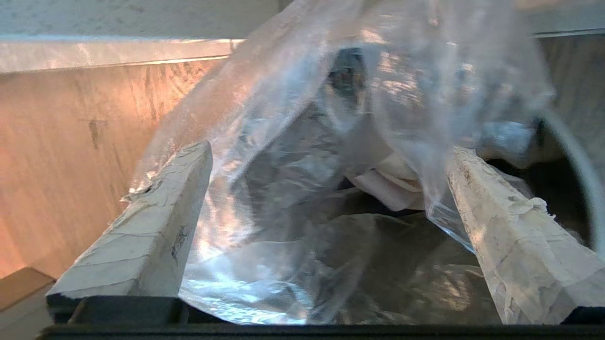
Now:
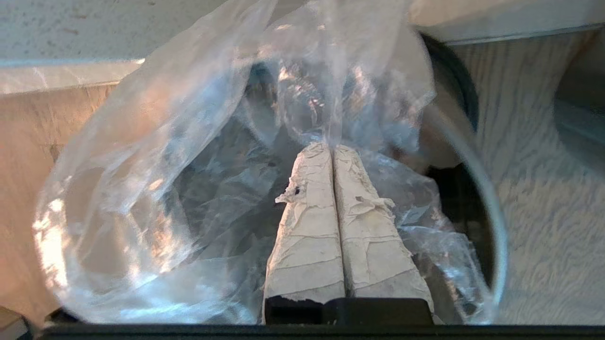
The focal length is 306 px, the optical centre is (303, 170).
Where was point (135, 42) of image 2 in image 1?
[192, 22]
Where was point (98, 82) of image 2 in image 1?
[140, 61]
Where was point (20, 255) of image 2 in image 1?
[56, 223]
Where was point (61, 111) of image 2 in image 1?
[102, 88]
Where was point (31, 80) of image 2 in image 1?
[75, 57]
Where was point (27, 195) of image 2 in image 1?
[65, 167]
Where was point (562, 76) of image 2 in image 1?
out of view
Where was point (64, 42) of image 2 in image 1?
[130, 19]
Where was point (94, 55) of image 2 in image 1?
[155, 33]
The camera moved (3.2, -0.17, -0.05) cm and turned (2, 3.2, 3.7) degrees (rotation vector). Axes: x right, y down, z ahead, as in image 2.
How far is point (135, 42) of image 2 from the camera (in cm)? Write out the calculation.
In image 1: (192, 22)
Lens distortion: small
Without the rotation = (192, 22) rotated by (-2, -3.2, -3.7) degrees = (165, 40)
Shift in x = 165 - 135 = 30 px
Pixels from centre = 165 - 303 = -138 px
Depth = (focal length × move right - pixels from centre × move ahead) / shift = (306 × 3.2 - (-138) × (-0.05)) / 30 = (979.2 - 6.9) / 30 = 972.3 / 30 = 32.4 cm
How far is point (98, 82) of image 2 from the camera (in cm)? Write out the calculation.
In image 1: (140, 61)
Lens distortion: small
Without the rotation = (140, 61) rotated by (-2, -3.2, -3.7) degrees = (113, 81)
Shift in x = 113 - 98 = 15 px
Pixels from centre = 113 - 303 = -190 px
Depth = (focal length × move right - pixels from centre × move ahead) / shift = (306 × 3.2 - (-190) × (-0.05)) / 15 = (979.2 - 9.5) / 15 = 969.7 / 15 = 64.6 cm
